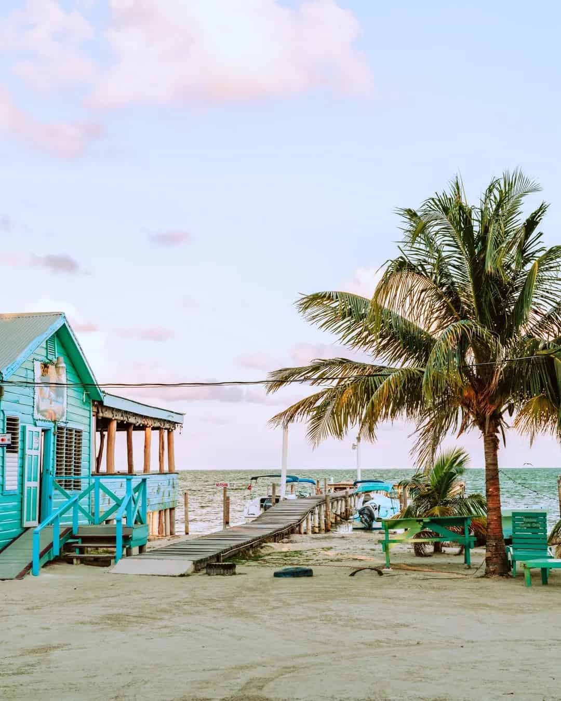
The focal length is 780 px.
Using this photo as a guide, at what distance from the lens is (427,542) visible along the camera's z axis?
2012cm

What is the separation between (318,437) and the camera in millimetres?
14633

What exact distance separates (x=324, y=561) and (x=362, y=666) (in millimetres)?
10621

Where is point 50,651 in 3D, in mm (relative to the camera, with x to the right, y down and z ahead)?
(-2324, 3048, 7922)

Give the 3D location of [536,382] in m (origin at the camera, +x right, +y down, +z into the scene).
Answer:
(4.35, 0.54, 13.31)

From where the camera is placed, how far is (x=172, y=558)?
15461mm

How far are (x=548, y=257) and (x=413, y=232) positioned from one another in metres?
2.38

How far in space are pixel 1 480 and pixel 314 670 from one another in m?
10.7

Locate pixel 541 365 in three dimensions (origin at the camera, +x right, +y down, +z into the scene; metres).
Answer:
(4.42, 0.26, 13.29)

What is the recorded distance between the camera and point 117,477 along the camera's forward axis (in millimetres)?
18672

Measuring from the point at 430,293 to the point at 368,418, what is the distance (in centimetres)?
260

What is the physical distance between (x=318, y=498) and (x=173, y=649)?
2729cm

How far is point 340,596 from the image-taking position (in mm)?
11773

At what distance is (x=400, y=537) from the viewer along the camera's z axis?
1573 cm

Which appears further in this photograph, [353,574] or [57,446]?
[57,446]

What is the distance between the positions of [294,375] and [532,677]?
8688 mm

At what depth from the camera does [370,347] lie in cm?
1480

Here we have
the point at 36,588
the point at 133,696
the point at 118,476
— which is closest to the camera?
the point at 133,696

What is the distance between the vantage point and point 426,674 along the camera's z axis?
22.1 ft

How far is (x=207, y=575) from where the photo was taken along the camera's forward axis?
14781 millimetres

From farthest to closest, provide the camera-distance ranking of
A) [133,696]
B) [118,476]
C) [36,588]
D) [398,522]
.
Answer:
[118,476]
[398,522]
[36,588]
[133,696]

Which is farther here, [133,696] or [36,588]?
[36,588]

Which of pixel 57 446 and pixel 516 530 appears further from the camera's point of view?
pixel 57 446
